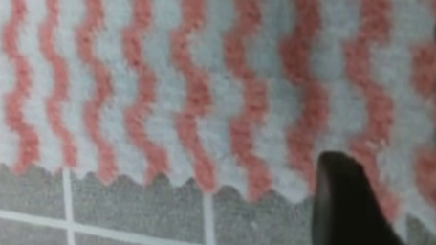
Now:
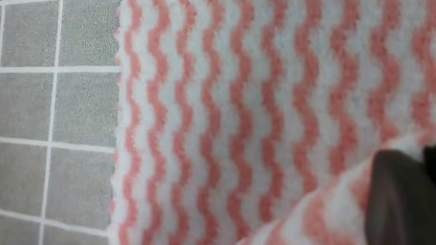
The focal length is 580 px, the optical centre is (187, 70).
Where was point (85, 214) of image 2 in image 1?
out of view
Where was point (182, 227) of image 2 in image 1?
out of view
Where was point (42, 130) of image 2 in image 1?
out of view
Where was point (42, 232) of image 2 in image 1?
out of view
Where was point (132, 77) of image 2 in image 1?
out of view
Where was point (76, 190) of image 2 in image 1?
out of view
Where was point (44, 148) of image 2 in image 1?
out of view
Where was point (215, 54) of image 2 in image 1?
out of view
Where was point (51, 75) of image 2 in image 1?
out of view
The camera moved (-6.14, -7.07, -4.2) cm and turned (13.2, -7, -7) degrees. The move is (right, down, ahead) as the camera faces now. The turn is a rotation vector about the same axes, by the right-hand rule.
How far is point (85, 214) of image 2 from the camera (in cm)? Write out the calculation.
Match in image 1: out of view, so can't triangulate
Estimated depth ≈ 28.2 cm
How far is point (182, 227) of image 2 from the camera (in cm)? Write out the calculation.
Match in image 1: out of view, so can't triangulate
Estimated depth ≈ 24.8 cm
